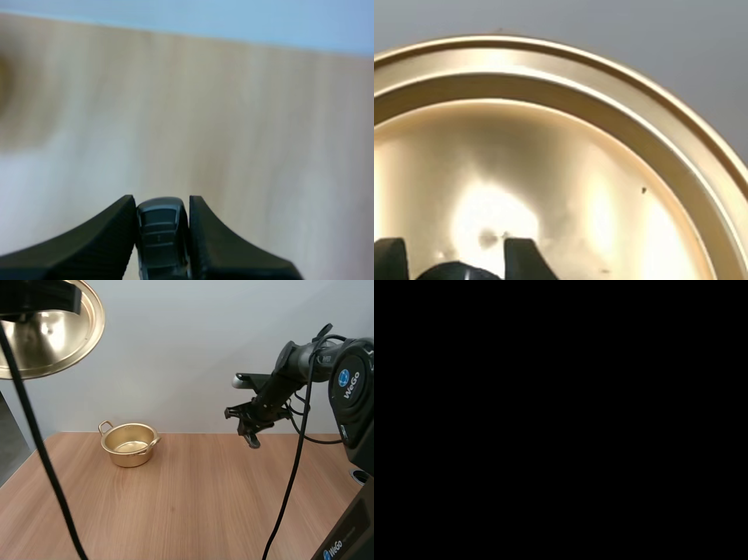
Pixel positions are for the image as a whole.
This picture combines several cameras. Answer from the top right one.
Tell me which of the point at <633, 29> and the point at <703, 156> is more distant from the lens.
point at <633, 29>
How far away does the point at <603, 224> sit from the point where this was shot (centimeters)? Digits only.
15.5
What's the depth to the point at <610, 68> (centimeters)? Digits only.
16.3
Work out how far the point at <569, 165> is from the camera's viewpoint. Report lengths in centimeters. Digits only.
16.0
